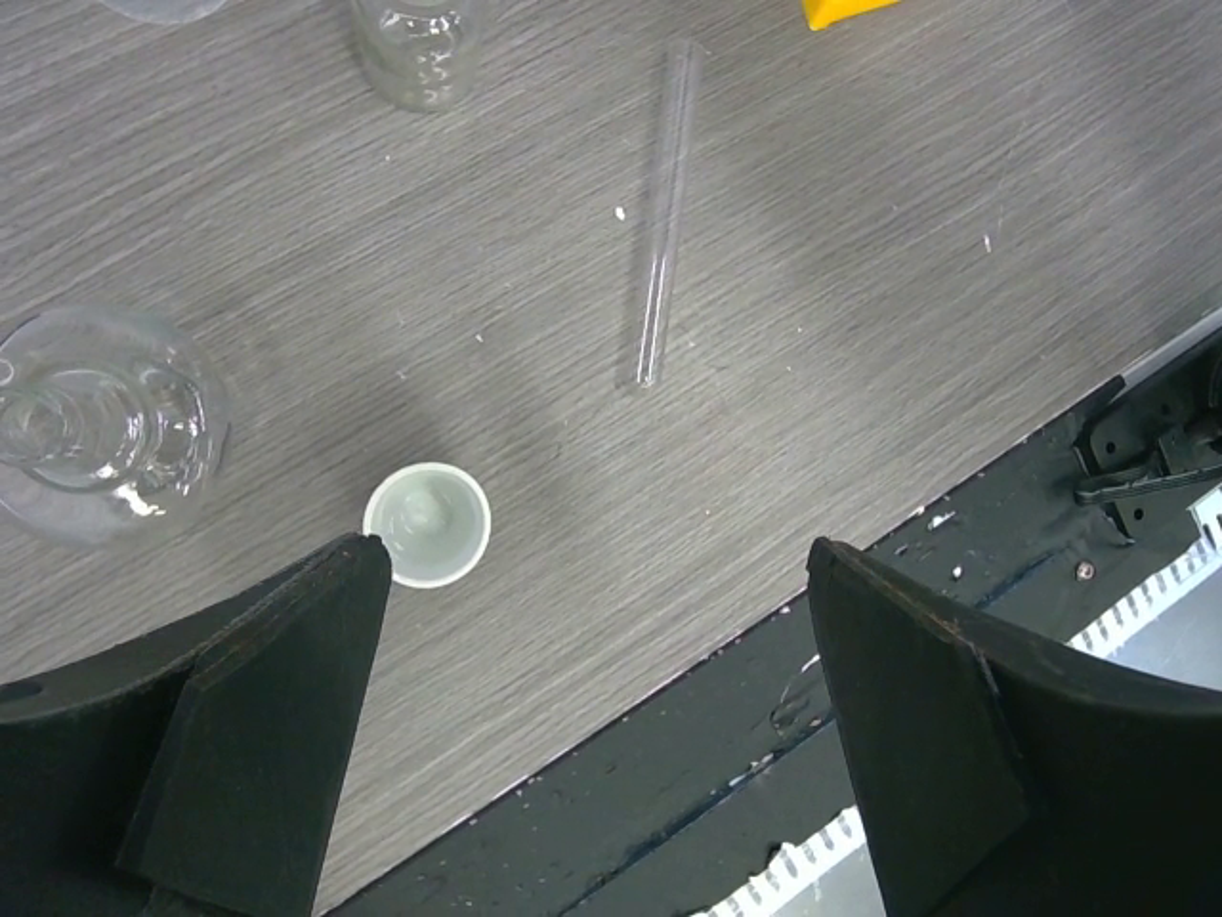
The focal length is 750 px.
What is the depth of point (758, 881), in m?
0.352
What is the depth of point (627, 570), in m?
0.329
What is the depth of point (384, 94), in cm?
28.7
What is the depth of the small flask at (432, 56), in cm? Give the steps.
Actual size ≈ 4.2 cm
Endpoints: (361, 56), (478, 56)
Apparent size = 478 − 361 = 117 px
Depth = focal length × actual size / apparent size = 750 × 4.2 / 117 = 26.9 cm
